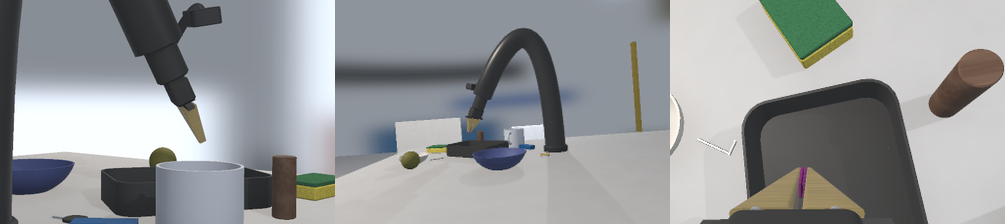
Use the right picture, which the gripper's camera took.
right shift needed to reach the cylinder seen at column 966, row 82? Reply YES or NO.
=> YES.
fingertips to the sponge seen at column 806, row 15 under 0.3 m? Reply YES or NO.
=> YES.
